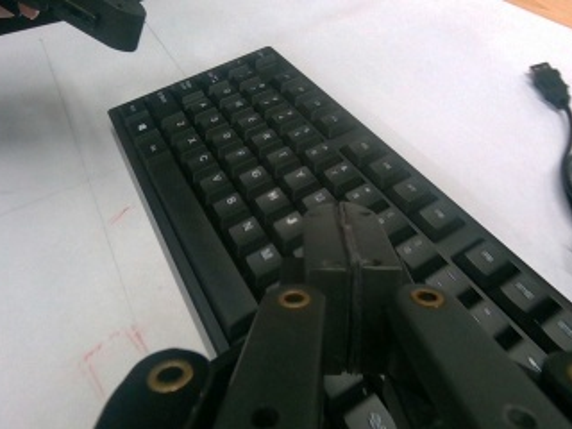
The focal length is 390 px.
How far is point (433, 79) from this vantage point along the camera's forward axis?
0.280 metres

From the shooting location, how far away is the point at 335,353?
0.255ft

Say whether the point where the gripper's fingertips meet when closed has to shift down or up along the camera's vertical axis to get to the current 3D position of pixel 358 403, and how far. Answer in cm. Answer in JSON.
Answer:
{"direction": "down", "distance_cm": 5.9}

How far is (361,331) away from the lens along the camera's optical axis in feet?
0.252

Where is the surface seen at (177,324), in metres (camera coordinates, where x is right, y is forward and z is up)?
(-0.049, 0.179, -0.050)

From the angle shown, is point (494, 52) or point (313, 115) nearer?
point (313, 115)

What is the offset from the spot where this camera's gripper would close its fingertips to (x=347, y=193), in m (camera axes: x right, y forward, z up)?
(0.017, 0.078, 0.016)

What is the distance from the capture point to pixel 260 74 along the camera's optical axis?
272mm

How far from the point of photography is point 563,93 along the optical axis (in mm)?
247

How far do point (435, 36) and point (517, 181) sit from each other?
166 millimetres

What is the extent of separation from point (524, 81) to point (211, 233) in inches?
9.72

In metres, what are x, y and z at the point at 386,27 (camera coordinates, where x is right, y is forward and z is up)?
(0.088, 0.333, 0.163)

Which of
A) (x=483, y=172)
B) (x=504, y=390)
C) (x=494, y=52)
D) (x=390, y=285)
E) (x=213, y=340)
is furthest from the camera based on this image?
(x=494, y=52)

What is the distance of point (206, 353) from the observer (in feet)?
0.556

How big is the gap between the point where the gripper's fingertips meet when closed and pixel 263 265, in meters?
0.065

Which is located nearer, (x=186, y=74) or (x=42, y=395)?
(x=42, y=395)

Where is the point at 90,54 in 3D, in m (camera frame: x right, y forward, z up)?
(-0.170, 0.342, 0.139)

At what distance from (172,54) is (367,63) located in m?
0.165

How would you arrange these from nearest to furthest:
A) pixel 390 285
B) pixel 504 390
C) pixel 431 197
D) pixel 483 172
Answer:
pixel 504 390
pixel 390 285
pixel 431 197
pixel 483 172

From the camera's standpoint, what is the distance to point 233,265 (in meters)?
0.174

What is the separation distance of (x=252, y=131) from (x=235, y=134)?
0.011 metres

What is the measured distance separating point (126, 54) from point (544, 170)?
331mm

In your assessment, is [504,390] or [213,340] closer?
[504,390]

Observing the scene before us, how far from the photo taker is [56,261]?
20.8 centimetres

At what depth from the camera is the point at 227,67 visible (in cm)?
27.9

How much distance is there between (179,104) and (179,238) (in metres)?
0.110

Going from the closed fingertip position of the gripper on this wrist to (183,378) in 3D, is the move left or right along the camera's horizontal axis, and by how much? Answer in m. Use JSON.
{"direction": "left", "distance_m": 0.028}
